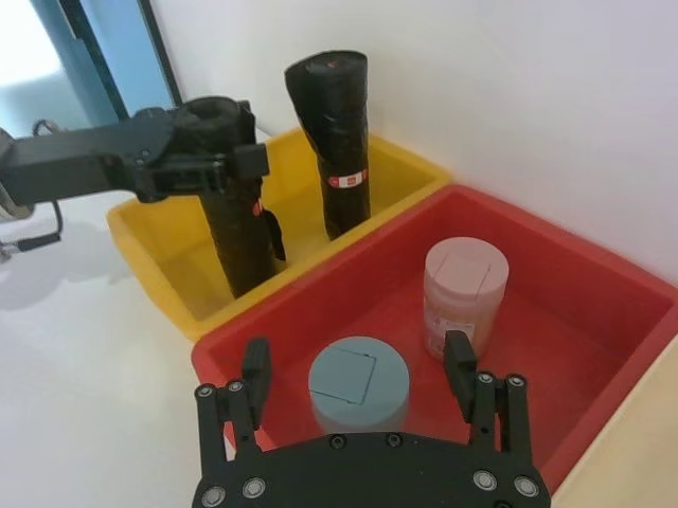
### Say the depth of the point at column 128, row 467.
26.9cm

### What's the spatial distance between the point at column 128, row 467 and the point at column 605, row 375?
31.9cm

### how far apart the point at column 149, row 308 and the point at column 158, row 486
14.6cm

